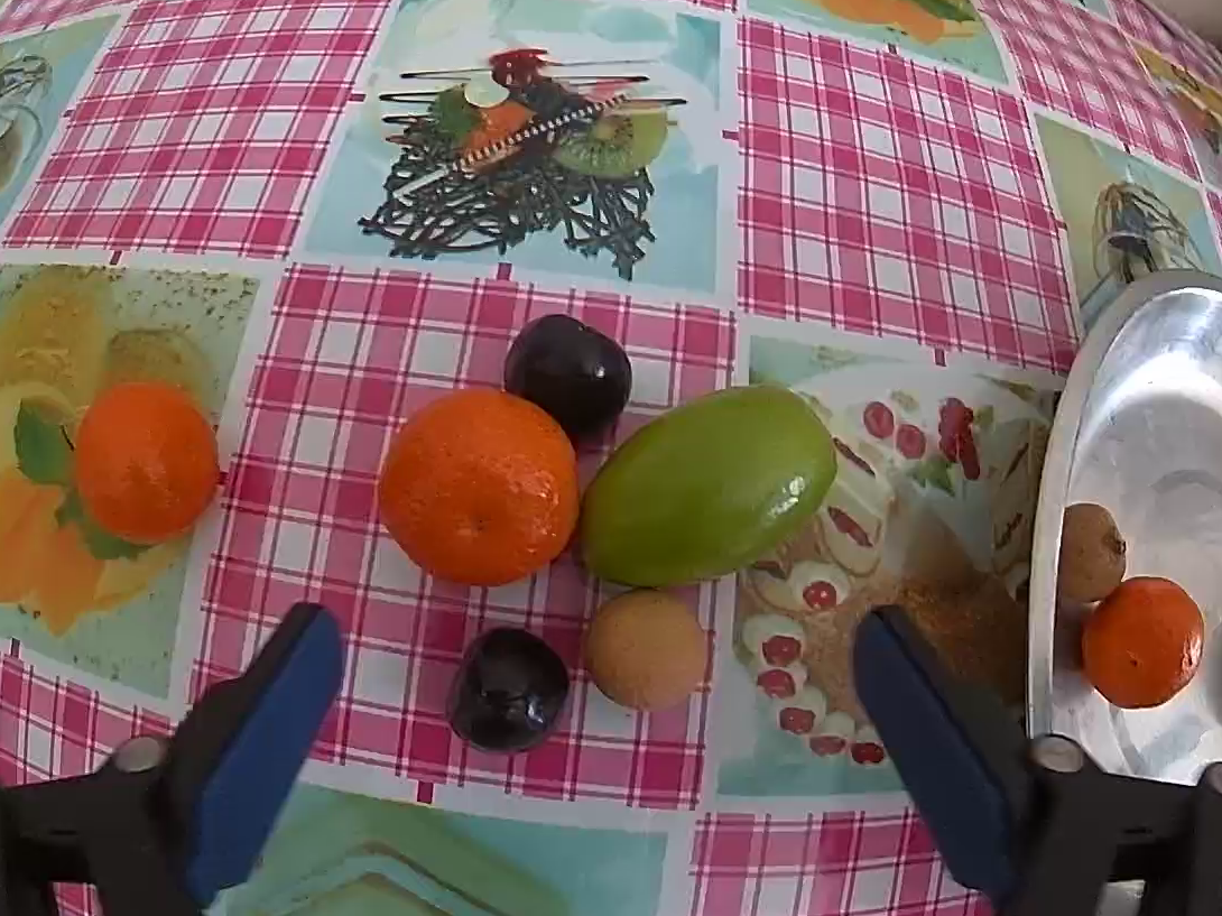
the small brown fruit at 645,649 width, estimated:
0.026 m
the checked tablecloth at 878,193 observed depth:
0.194 m
